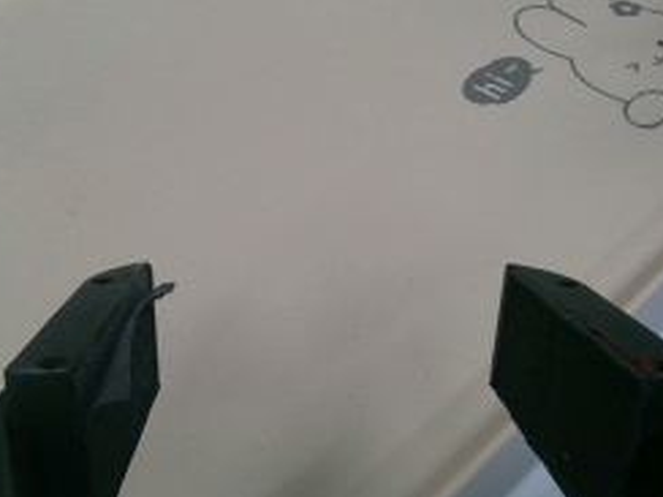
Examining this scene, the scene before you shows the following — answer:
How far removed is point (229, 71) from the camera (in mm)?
217

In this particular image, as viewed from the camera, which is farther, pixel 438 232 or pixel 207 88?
pixel 207 88

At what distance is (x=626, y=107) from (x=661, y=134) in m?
0.015

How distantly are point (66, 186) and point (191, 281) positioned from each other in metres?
0.057

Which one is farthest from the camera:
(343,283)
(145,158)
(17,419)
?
(145,158)

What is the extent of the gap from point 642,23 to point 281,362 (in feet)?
0.648

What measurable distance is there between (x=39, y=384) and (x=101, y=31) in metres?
0.200

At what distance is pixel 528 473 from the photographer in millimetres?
142

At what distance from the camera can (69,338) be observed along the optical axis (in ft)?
0.238

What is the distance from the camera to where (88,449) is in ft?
0.220

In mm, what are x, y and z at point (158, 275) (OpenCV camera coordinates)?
(-50, 8, 165)

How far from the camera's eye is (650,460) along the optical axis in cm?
7.3

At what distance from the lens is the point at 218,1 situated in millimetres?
241

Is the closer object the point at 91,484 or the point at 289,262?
the point at 91,484

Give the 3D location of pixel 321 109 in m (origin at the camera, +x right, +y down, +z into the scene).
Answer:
(-0.004, -0.048, 0.208)

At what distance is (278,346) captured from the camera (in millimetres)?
155

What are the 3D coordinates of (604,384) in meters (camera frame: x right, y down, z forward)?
(0.034, 0.017, 0.077)

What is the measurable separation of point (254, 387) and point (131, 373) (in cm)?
6.6

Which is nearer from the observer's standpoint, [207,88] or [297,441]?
[297,441]

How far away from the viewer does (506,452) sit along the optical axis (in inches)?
5.66

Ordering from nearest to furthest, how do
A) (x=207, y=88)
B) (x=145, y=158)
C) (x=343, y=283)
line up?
(x=343, y=283)
(x=145, y=158)
(x=207, y=88)

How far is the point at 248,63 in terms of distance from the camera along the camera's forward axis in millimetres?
220
